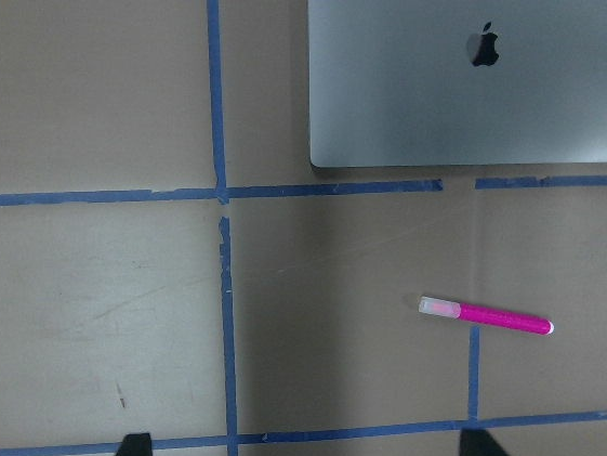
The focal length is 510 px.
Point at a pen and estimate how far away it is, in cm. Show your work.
Pixel: (430, 305)
Opposite edges: (420, 303), (553, 328)
Span in the image = sqrt((553 - 420)^2 + (328 - 303)^2) = 135 px
Physical span ≈ 13.7 cm
Depth = focal length * physical span / span in the image = 510 * 13.7 / 135 = 51.8 cm
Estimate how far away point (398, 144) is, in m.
0.456
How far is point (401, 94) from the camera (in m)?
0.449
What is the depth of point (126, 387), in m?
0.488
